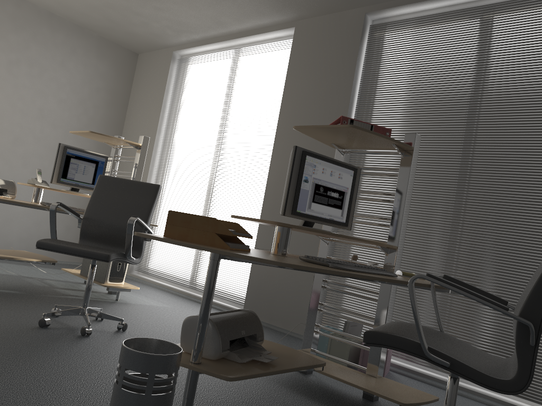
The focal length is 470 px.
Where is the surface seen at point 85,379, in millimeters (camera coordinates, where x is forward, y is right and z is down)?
(2197, -869, 829)

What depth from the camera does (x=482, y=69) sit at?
3.50 meters

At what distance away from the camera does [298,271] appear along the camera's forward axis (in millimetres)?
4178

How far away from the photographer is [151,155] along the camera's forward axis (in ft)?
19.5

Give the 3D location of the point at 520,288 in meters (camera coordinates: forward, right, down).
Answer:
(3.09, 1.64, 0.56)

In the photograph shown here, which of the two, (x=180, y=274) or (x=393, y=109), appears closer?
(x=393, y=109)

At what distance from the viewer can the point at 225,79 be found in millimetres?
5558

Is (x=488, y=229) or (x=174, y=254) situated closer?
(x=488, y=229)

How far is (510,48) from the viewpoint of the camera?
134 inches

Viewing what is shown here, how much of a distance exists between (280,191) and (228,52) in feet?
6.52

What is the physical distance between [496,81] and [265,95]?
7.54 ft

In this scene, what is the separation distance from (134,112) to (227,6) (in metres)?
2.33

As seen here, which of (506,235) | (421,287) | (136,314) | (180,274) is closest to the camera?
(421,287)

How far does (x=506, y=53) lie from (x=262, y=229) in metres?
2.51

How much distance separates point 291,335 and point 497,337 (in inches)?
64.9

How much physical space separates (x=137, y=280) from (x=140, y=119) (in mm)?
2140

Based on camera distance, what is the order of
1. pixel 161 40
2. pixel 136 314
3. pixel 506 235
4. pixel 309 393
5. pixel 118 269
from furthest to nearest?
pixel 161 40
pixel 118 269
pixel 136 314
pixel 506 235
pixel 309 393

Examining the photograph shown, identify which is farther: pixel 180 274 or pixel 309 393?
pixel 180 274

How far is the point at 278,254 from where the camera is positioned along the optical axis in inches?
87.9

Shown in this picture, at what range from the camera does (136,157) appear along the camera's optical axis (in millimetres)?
4596

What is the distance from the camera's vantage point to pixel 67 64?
583 cm

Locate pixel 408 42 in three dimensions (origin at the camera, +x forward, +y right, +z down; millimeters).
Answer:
(3942, 1158, -1349)

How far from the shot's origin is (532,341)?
4.76ft
